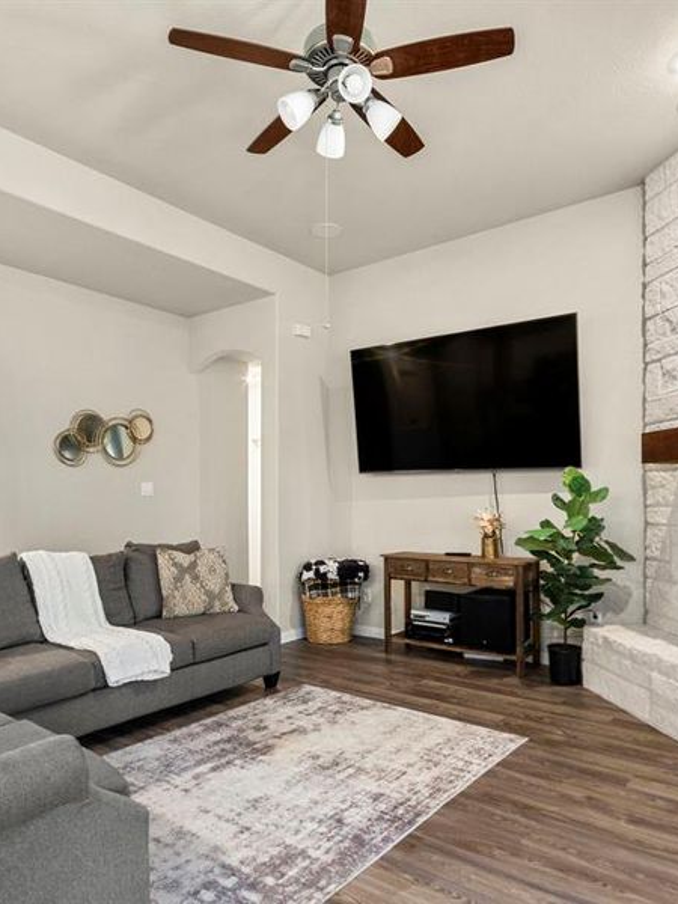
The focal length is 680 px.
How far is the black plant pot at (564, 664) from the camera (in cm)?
409.8
